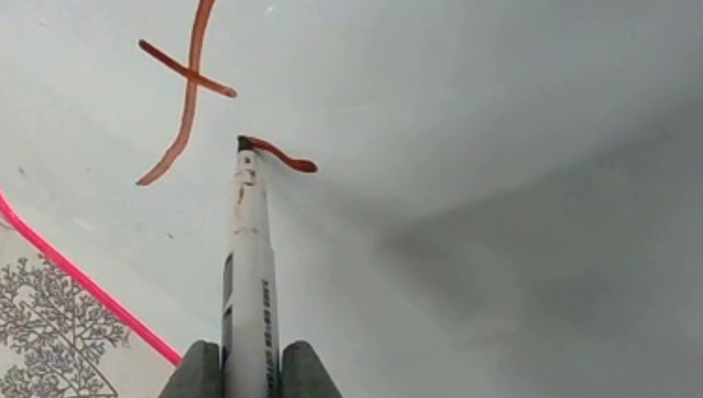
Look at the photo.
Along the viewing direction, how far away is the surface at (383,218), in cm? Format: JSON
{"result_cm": 20.1}
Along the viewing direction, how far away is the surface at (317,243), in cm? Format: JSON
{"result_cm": 21.3}
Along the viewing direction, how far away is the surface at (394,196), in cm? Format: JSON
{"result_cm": 19.5}
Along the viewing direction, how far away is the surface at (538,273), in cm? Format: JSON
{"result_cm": 19.3}
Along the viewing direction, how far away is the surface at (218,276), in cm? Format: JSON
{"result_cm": 22.1}
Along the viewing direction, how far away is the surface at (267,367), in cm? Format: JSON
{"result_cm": 12.8}
